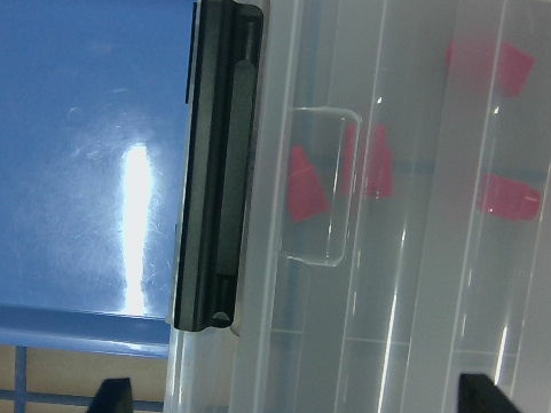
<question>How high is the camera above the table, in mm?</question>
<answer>451mm</answer>
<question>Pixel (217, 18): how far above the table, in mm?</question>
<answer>175mm</answer>
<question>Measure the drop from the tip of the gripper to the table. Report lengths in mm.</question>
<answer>301mm</answer>
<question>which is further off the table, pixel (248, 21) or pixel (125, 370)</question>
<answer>pixel (248, 21)</answer>
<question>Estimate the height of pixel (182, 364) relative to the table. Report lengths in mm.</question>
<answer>170mm</answer>
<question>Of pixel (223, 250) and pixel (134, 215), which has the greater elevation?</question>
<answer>pixel (223, 250)</answer>
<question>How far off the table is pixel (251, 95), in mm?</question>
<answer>167mm</answer>
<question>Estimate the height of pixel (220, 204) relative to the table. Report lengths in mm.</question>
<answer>172mm</answer>
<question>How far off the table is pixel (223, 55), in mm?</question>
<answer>174mm</answer>
